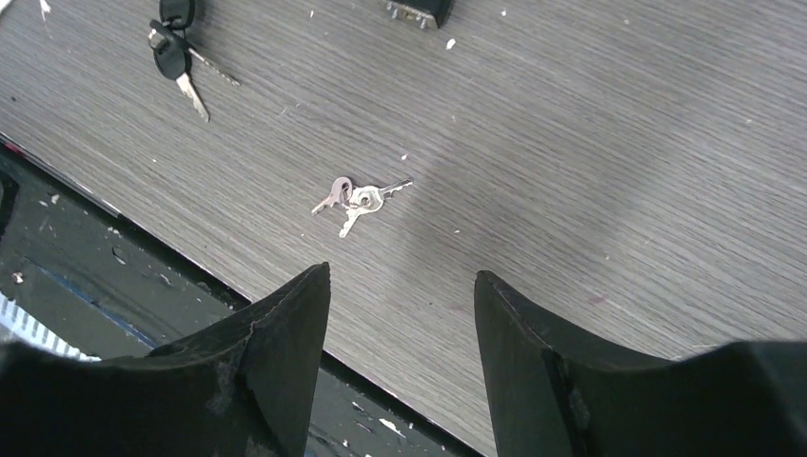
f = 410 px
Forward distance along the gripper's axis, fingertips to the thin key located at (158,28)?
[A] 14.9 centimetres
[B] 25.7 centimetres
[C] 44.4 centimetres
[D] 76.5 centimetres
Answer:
A
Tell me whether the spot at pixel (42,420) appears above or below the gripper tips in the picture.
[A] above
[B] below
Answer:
B
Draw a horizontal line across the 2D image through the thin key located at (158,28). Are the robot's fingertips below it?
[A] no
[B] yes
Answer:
B
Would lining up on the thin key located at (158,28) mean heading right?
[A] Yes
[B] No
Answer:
B
